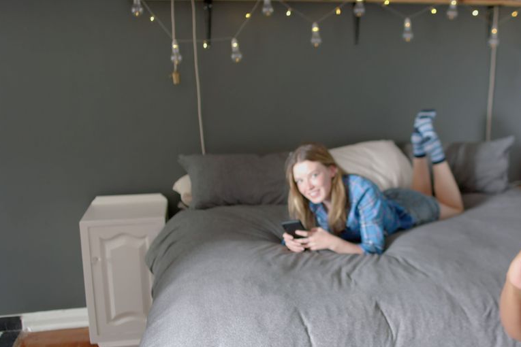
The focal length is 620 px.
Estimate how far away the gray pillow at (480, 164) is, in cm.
299.6
